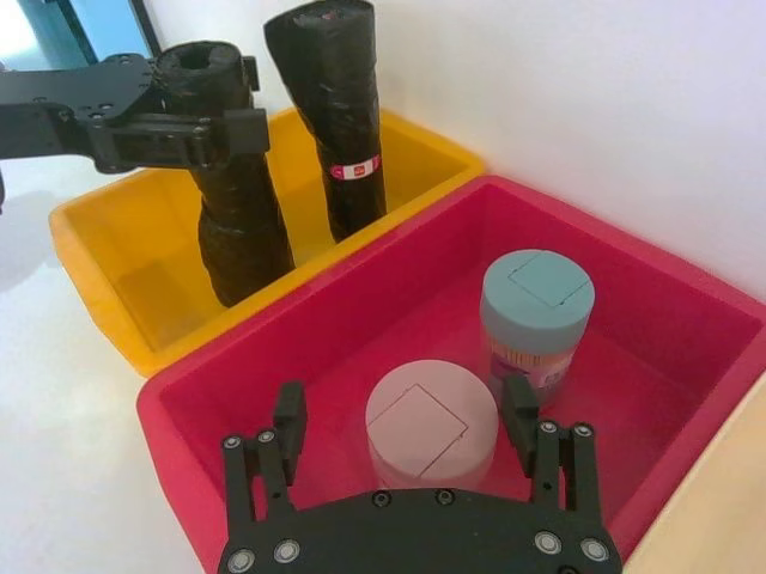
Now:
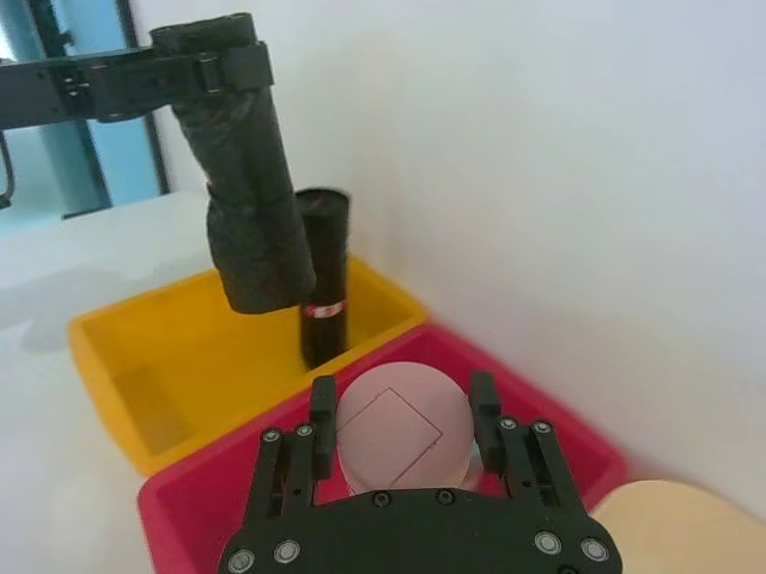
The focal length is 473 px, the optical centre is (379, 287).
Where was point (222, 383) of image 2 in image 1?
hidden
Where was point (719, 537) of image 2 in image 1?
out of view
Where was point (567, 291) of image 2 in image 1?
[705, 79]
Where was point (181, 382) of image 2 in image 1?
[198, 276]
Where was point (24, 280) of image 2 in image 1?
[23, 186]
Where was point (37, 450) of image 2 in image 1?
[48, 359]
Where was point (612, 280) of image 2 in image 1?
out of view
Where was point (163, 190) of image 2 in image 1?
hidden
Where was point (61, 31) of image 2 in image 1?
out of view
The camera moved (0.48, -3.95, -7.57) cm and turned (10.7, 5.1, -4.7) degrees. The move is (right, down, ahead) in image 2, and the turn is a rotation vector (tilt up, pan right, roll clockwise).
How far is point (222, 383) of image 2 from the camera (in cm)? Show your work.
In image 1: hidden, so can't triangulate
Depth ≈ 42.1 cm
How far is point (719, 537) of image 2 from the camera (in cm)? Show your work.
In image 1: out of view, so can't triangulate
Depth ≈ 25.7 cm
